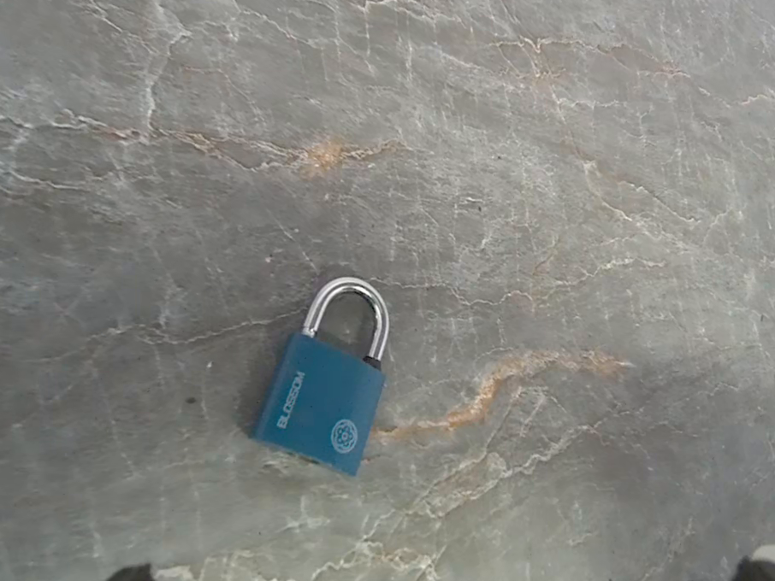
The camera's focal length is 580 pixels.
What's the depth to the silver shackle located at (x=347, y=284)? A rough figure will do. Write numbers in words. Answer: Twenty-one centimetres
What's the depth to the padlock located at (x=318, y=412)? A rough figure will do. Write numbers in words. Answer: Nineteen centimetres
what is distance between the padlock located at (x=318, y=412) and the silver shackle located at (x=347, y=284)
A rough figure will do. Write numbers in words. Answer: Five centimetres
Determine the length of the padlock located at (x=318, y=412). A rough figure will do. Write numbers in words. Answer: Six centimetres
